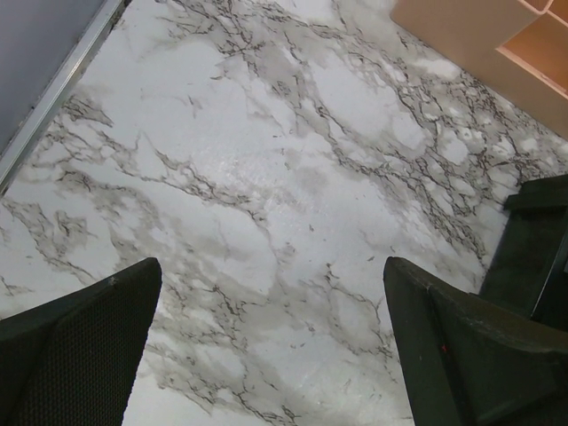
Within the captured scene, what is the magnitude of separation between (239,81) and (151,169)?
0.328ft

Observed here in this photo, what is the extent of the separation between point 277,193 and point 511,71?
0.684ft

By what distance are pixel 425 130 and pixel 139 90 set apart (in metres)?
0.237

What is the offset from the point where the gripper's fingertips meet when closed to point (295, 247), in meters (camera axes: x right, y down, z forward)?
(0.014, 0.007, 0.163)

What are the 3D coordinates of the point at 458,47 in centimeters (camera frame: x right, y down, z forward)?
(14.1, -13.4, 30.8)

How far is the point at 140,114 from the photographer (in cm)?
30.8

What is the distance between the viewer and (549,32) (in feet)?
0.915

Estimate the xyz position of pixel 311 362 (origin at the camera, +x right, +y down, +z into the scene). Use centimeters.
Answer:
(2.3, 12.1, 30.9)

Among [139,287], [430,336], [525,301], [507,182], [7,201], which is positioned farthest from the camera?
[507,182]

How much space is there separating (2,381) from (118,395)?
51mm

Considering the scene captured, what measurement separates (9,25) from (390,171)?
302 millimetres

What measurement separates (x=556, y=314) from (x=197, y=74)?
1.194 feet

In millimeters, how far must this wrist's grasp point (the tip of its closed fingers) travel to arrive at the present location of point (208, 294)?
172

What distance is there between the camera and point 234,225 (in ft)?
1.015

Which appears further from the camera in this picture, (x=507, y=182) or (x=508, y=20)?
(x=507, y=182)

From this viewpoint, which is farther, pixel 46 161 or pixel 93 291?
pixel 46 161

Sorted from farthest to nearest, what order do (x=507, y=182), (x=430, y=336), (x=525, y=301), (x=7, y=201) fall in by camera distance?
1. (x=507, y=182)
2. (x=7, y=201)
3. (x=525, y=301)
4. (x=430, y=336)

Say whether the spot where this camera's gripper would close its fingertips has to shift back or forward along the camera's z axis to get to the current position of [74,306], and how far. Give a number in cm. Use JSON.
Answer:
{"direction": "back", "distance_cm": 5.5}

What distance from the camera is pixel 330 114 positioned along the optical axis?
318 mm

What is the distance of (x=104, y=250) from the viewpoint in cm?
30.2

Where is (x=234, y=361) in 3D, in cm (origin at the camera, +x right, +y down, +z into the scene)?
(-3.9, 11.8, 30.5)

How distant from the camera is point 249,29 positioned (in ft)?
1.040

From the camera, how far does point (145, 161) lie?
1.006ft

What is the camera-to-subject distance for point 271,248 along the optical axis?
31.0 cm

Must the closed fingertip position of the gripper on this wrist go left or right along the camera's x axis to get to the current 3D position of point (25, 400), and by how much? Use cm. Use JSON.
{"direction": "left", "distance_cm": 4.4}

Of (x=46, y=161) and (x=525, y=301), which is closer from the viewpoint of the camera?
(x=525, y=301)

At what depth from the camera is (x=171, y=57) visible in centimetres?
31.2
